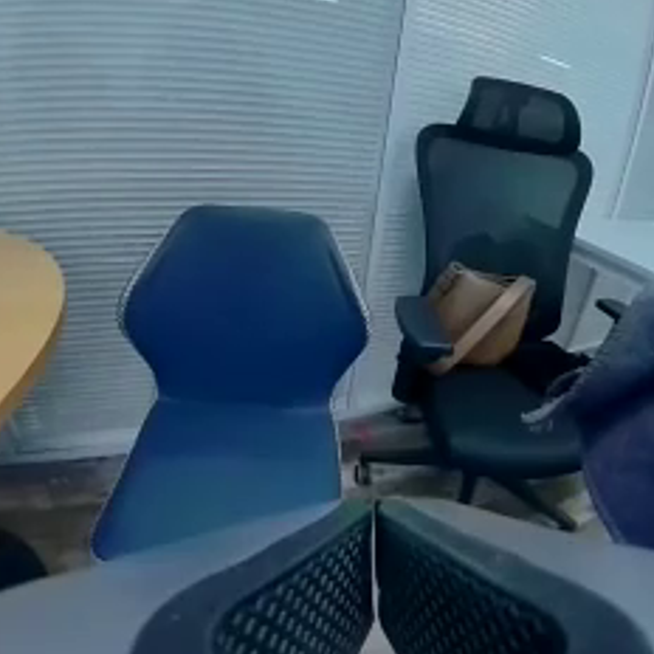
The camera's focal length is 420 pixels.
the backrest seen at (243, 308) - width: 42 centimeters
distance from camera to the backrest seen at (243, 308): 74 centimeters
